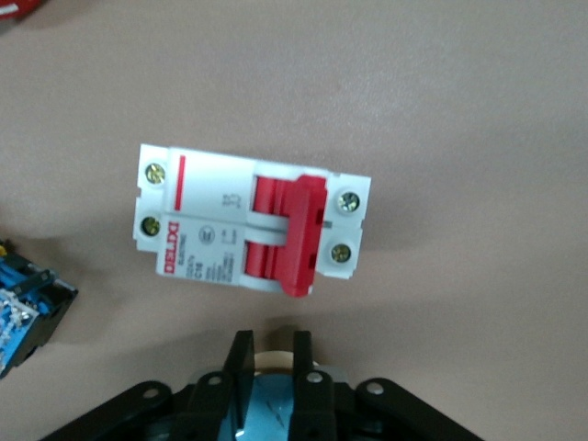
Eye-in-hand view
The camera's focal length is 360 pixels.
Please find the distance between the bell @ (271, 408) and the gripper's fingertips. No need to be exact. -> Around 29 mm.
